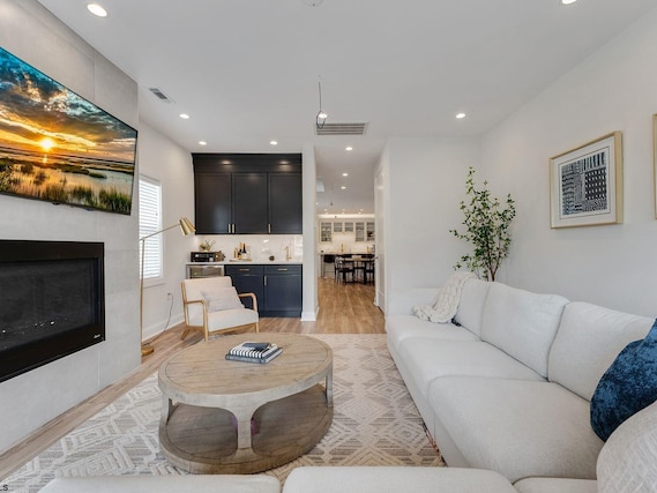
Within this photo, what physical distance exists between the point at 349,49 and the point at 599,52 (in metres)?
1.99

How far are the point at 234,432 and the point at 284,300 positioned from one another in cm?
318

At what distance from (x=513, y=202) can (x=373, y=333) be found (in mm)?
2388

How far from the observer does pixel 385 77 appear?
2783 millimetres

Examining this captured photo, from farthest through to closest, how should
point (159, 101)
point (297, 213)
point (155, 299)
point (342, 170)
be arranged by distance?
1. point (342, 170)
2. point (297, 213)
3. point (155, 299)
4. point (159, 101)

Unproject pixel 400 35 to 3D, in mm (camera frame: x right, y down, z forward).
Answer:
(532, -1562, 2214)

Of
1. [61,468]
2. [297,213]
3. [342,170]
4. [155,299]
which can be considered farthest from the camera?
[342,170]

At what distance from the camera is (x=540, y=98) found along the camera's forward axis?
3.06 meters

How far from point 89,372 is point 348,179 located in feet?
18.9

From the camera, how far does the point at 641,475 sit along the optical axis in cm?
60

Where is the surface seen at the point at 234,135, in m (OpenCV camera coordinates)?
(-1.32, -1.57, 4.30)

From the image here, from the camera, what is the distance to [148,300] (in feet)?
13.0

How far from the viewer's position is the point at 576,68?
8.45 feet

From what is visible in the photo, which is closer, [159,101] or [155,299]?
[159,101]

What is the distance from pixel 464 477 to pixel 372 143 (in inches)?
172

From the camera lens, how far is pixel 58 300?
2.19m

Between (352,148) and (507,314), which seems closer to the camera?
(507,314)

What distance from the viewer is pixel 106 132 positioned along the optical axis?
2504 millimetres

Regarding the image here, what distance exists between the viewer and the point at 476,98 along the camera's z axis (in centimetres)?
320

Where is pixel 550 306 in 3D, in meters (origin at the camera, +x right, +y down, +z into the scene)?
(1.33, 0.36, 1.78)

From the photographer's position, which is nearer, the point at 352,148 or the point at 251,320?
the point at 251,320

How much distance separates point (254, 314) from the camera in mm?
3692

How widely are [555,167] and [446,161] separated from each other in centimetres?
165
